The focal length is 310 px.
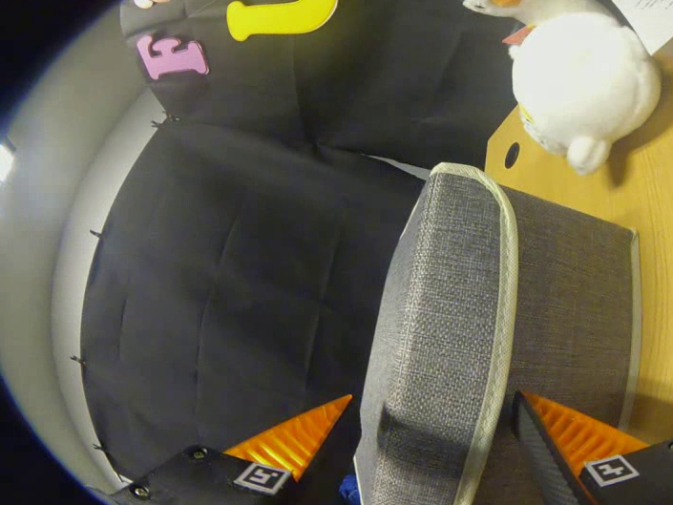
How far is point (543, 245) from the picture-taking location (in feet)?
0.498

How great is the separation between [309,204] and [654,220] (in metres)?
0.991

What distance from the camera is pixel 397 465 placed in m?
0.112

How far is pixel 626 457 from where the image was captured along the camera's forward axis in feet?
0.130

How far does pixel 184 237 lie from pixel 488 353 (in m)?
1.240

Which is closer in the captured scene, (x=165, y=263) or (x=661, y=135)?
(x=661, y=135)

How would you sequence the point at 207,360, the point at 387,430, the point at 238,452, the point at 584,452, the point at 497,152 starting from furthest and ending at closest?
1. the point at 207,360
2. the point at 497,152
3. the point at 387,430
4. the point at 238,452
5. the point at 584,452

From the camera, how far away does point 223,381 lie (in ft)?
3.084

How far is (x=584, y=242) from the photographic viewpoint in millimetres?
153

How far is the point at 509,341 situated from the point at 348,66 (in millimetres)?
744

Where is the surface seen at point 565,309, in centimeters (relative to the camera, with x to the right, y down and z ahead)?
(12.8, 3.7, 14.0)

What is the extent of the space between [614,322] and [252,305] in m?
1.004

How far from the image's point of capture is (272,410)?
88.6 centimetres

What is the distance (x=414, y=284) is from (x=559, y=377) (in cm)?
10.6

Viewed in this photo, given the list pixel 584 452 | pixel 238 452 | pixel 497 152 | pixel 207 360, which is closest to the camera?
pixel 584 452

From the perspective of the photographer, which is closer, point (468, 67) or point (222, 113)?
point (468, 67)

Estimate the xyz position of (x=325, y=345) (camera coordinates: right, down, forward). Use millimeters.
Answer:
(-44, 323, 936)

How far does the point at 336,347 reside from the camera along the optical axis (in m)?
0.928

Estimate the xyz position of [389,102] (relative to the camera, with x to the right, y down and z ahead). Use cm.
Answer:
(10.3, -43.6, 70.5)

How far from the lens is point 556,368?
5.11 inches

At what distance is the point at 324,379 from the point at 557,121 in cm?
94.2

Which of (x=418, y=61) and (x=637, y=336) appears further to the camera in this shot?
(x=418, y=61)

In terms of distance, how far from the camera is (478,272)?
0.134 meters
